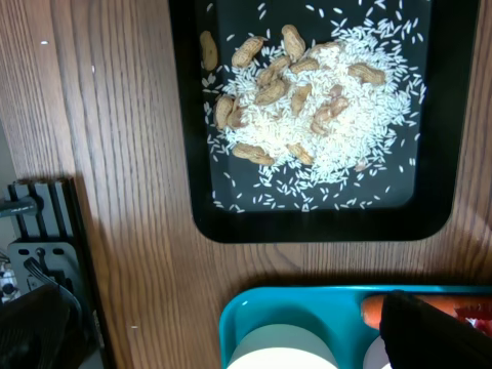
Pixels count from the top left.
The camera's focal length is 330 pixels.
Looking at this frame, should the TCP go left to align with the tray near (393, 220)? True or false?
False.
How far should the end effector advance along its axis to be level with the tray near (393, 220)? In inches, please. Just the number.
6.1
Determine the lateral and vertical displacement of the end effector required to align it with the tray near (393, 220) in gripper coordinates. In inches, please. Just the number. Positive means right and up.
(5.3, -2.8)
